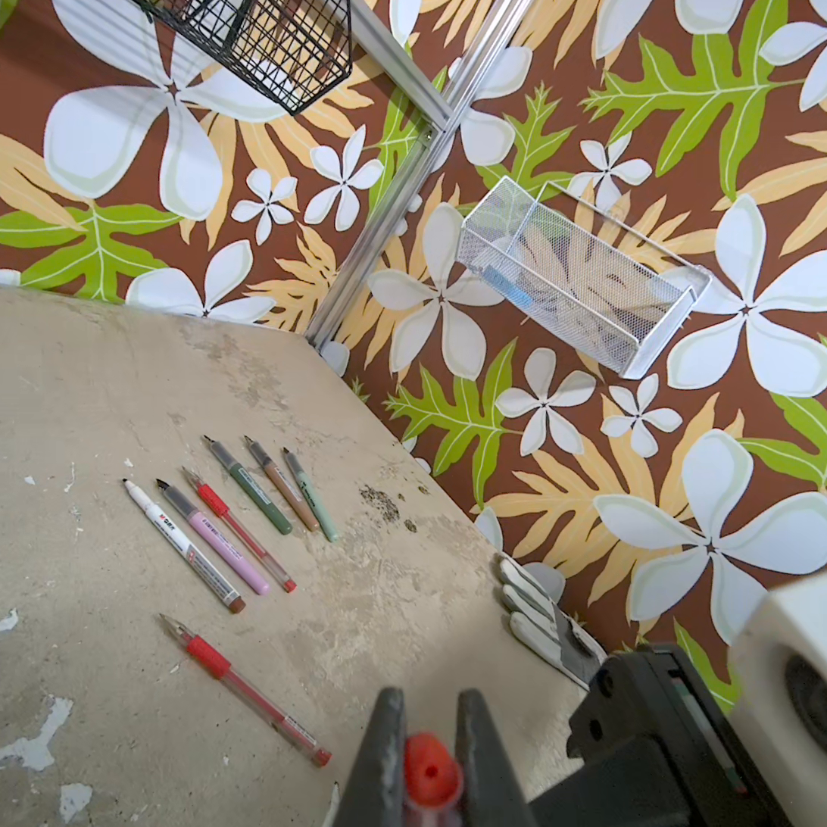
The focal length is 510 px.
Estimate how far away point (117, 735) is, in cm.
26.7
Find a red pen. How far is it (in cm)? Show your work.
Position in the image: (196, 644)
Edge pixels: (159, 614), (326, 763)
Apparent size = sqrt((326 - 159)^2 + (763 - 614)^2) = 224 px
True size ≈ 13.8 cm
Distance from the camera = focal length * true size / apparent size = 510 * 13.8 / 224 = 31.4 cm
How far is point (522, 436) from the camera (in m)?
0.76
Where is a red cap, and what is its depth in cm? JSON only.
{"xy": [433, 771], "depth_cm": 7.5}
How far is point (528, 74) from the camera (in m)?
0.73
